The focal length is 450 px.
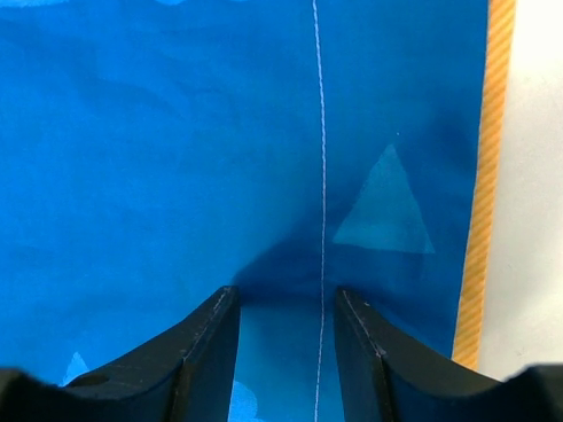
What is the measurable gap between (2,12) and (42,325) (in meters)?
0.110

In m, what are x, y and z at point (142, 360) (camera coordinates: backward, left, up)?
(-0.084, 0.026, -0.028)

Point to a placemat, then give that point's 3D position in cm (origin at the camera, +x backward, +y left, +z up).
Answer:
[128,132], at (-14.9, 5.0, 2.6)

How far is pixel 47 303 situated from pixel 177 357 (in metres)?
0.107

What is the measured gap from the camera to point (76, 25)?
0.477 feet

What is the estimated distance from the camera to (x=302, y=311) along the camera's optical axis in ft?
0.496

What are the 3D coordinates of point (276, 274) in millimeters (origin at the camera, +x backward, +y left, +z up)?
(-150, 1, -21)

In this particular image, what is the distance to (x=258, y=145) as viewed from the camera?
0.143 metres

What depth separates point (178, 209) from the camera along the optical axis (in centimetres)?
15.2

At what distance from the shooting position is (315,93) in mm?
136

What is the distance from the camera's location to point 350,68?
13.3 centimetres

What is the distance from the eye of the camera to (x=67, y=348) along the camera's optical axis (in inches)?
6.74

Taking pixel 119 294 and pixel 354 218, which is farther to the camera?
pixel 119 294

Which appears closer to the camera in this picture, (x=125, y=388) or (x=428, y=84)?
(x=125, y=388)

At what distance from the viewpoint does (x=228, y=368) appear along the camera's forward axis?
122 mm

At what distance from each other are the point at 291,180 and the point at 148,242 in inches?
2.16

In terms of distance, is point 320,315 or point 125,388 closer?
point 125,388

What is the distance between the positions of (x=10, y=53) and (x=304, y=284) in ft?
0.405
